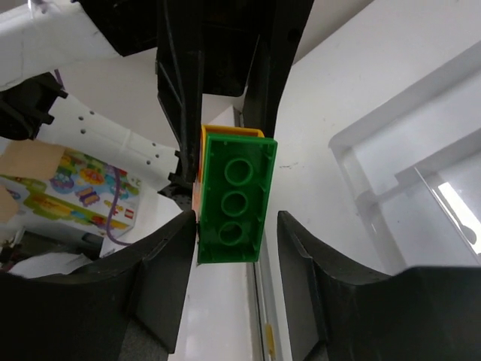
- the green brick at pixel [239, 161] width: 32 millimeters
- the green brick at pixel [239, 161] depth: 137 millimeters
